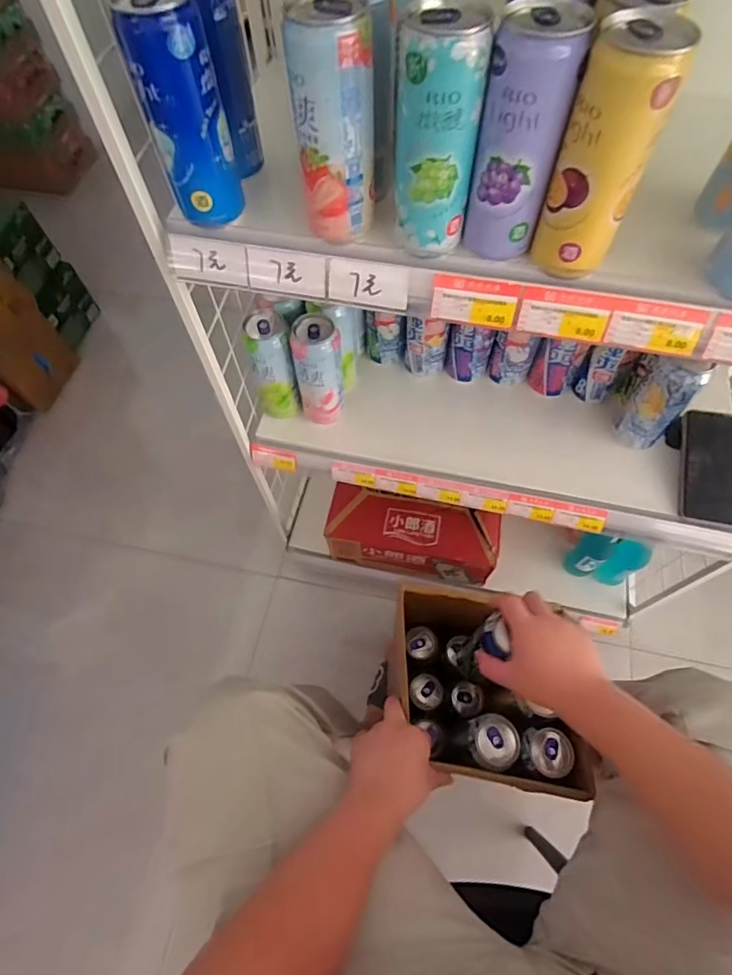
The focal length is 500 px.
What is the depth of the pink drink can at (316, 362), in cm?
69.2
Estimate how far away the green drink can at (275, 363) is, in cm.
70.0
